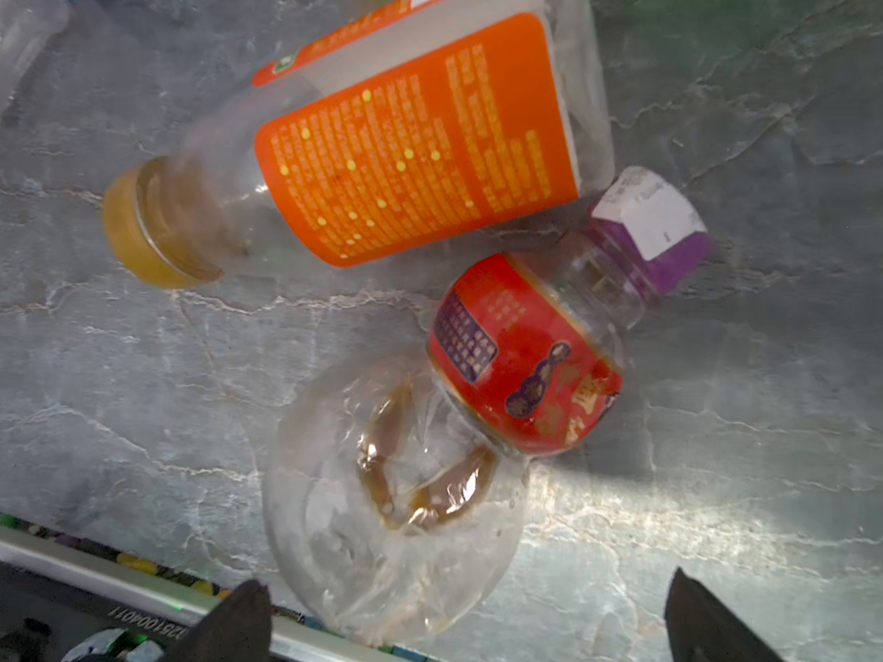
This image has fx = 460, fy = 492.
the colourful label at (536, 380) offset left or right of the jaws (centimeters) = right 1.7
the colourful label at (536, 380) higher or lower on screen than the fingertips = higher
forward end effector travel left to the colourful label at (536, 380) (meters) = 0.033
